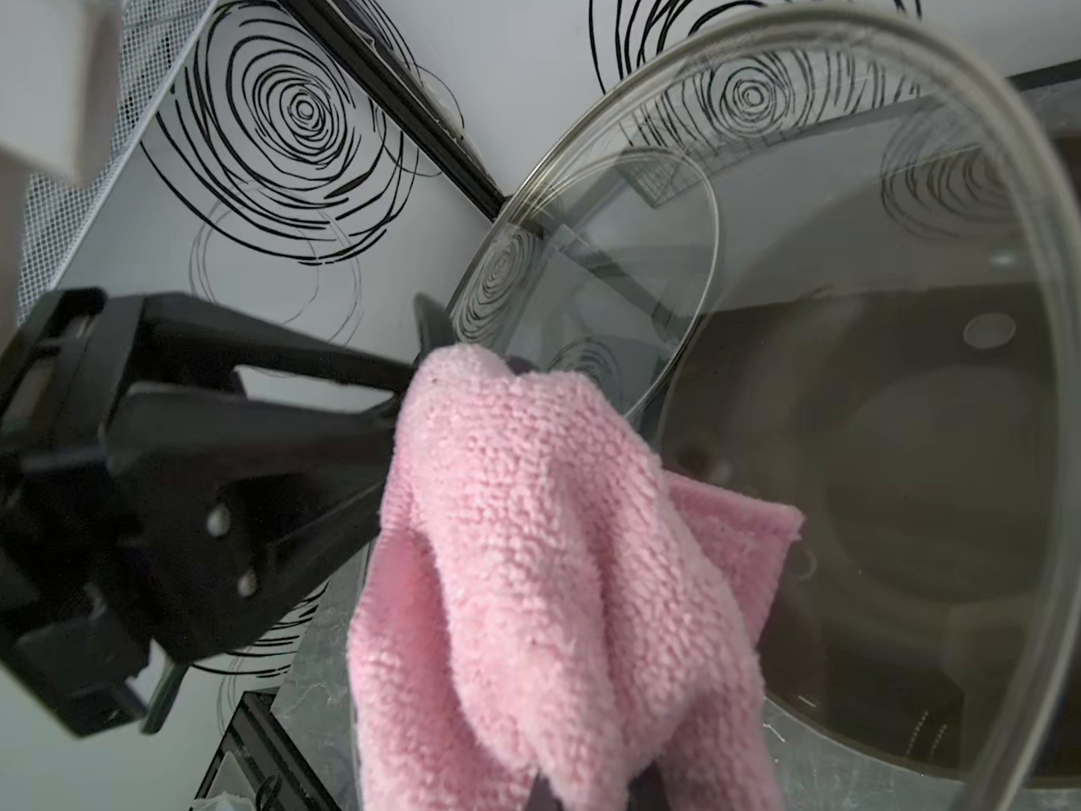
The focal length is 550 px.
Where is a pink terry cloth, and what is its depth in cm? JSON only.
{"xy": [570, 592], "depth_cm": 8.3}
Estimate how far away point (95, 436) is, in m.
0.111
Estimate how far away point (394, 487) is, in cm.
11.7
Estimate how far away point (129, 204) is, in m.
0.565
